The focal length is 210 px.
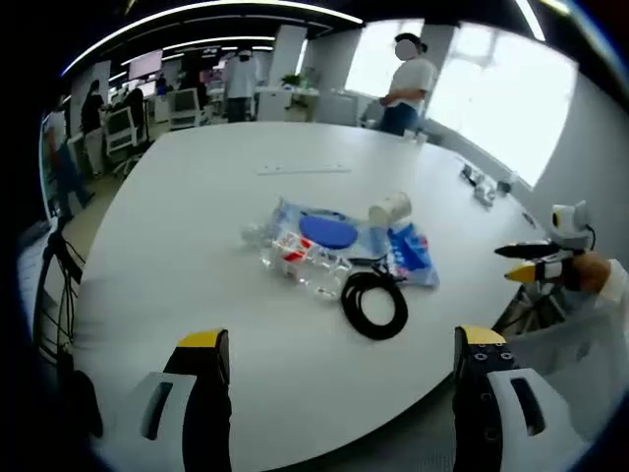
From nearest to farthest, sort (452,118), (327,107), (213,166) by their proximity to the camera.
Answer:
(213,166) < (327,107) < (452,118)

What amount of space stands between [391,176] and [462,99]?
237.3cm

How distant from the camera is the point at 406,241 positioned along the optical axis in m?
0.393

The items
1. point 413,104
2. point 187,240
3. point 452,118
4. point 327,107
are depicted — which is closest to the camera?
point 187,240

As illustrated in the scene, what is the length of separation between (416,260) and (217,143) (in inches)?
29.49

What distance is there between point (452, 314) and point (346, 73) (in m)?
4.849

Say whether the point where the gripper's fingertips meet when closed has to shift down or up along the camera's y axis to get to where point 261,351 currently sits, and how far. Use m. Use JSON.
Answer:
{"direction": "down", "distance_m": 0.082}

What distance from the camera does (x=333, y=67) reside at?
11.907 ft

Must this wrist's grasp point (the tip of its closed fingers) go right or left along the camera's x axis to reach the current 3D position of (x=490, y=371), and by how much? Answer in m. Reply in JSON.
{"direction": "right", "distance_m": 0.069}

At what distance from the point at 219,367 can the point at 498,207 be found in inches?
48.33

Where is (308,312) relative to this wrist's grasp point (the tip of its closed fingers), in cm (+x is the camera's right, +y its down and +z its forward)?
(-3.6, 4.5, 15.0)

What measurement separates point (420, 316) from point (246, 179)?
48.4 cm

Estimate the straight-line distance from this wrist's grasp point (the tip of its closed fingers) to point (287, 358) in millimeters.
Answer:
144

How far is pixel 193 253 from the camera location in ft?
0.945

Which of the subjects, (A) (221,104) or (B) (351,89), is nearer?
(A) (221,104)

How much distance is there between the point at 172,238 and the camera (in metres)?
0.295

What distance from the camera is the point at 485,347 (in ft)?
0.242

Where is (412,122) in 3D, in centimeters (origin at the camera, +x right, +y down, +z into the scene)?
(62.9, -99.1, 143.4)

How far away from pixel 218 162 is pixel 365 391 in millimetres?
638

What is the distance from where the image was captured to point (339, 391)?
20.4 centimetres

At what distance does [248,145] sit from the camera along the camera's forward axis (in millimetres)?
630

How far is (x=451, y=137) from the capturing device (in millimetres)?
2126

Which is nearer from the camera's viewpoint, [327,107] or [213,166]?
[213,166]

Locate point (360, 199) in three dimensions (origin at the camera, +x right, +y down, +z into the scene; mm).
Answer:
(61, -109, 513)

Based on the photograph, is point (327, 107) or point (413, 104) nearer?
point (413, 104)

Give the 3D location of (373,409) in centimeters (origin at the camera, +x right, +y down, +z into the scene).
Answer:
(4.6, 20.3, 19.1)

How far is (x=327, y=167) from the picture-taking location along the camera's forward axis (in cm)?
60.9
